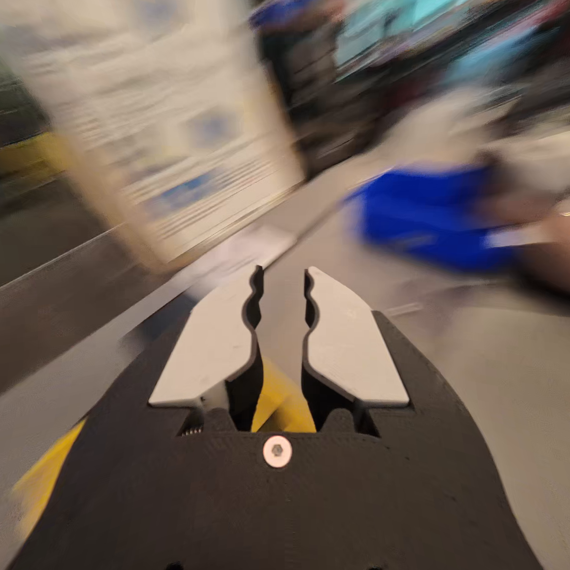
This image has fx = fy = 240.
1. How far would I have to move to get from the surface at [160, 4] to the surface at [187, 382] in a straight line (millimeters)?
496mm
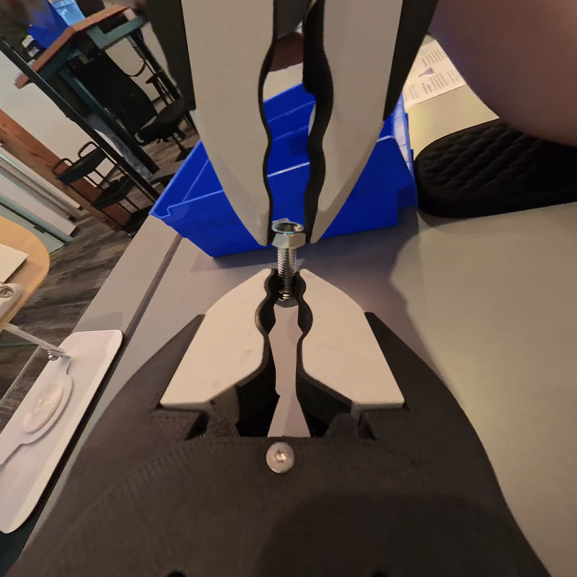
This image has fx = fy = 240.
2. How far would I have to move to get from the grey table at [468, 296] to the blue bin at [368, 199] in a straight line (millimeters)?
121mm
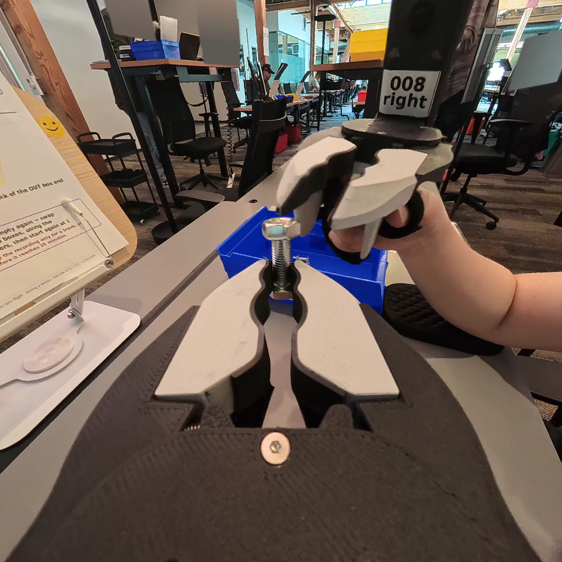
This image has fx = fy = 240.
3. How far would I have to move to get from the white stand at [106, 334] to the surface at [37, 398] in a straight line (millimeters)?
113mm
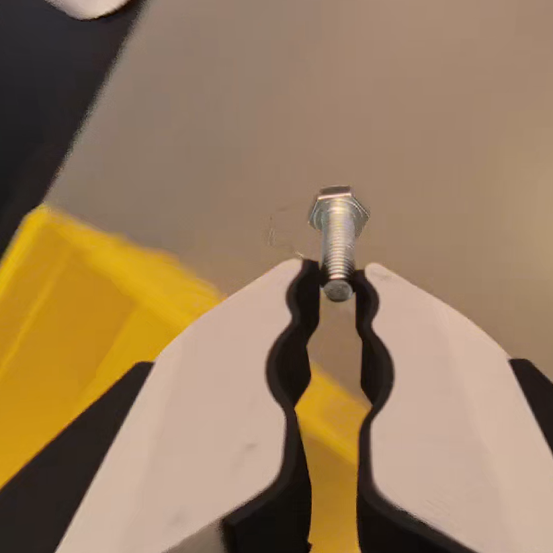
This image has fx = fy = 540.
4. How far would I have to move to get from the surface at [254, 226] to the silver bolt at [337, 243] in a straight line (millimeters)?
197mm
